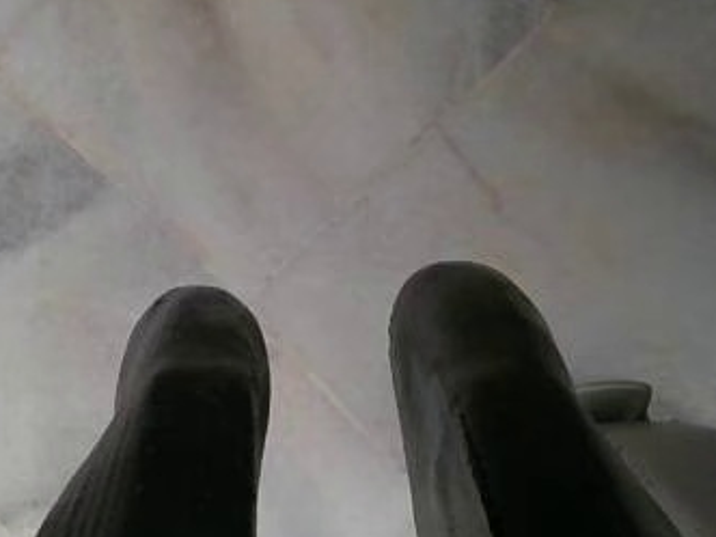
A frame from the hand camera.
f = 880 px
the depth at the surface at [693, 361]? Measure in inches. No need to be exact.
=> ~25 in
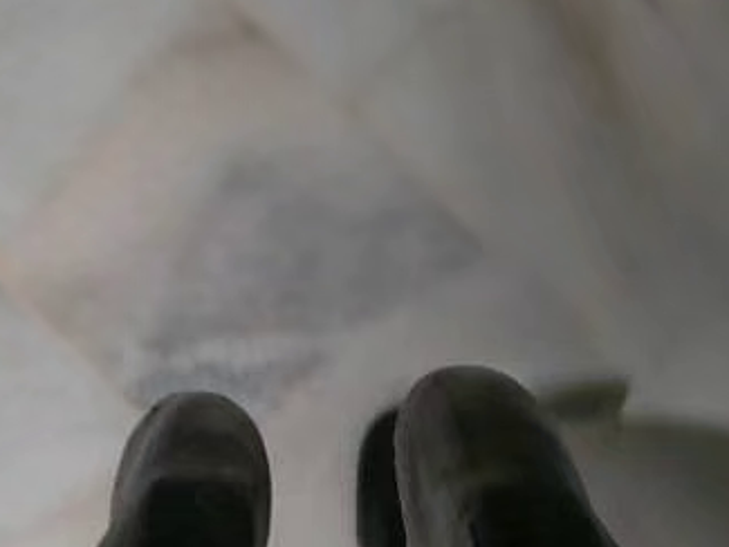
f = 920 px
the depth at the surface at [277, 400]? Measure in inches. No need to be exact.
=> ~24 in
